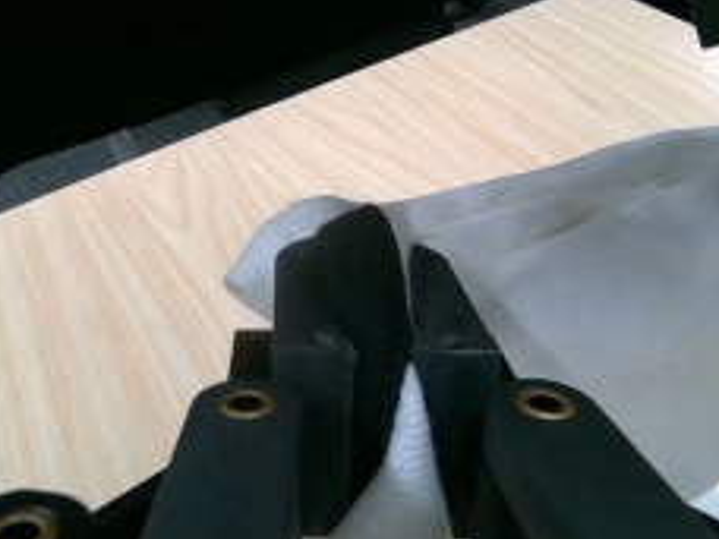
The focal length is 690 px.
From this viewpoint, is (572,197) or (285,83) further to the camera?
(285,83)

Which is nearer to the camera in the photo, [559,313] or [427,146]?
[559,313]

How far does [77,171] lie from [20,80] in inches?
14.61

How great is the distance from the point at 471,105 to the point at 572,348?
13.47 inches

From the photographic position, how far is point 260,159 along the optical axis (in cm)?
40.0

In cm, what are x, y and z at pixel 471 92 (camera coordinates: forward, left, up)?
(43.4, -6.9, 11.1)

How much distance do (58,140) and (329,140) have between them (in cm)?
101.1

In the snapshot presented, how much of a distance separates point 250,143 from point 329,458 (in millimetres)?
351

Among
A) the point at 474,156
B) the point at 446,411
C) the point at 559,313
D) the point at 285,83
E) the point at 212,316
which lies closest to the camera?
the point at 446,411

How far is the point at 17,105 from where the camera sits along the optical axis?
114.8 centimetres

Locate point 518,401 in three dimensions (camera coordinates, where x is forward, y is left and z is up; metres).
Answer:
(0.075, -0.017, -0.014)

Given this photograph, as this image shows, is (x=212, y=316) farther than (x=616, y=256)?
Yes

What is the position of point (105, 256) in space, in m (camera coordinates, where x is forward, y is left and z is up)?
(0.351, 0.134, 0.007)

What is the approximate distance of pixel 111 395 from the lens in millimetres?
292

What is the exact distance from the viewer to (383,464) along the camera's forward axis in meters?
0.08

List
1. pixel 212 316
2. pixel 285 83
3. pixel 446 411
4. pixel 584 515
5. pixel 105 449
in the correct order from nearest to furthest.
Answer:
pixel 584 515 < pixel 446 411 < pixel 105 449 < pixel 212 316 < pixel 285 83

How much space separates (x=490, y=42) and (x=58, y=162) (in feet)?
4.01

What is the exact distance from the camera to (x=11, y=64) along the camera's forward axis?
1090 mm

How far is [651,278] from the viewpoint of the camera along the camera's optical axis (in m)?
0.11

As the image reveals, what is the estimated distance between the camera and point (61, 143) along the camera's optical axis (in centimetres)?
125.3

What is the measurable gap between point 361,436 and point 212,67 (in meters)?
1.35

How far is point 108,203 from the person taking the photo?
38.1 cm

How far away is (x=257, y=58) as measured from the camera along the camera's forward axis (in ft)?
4.51
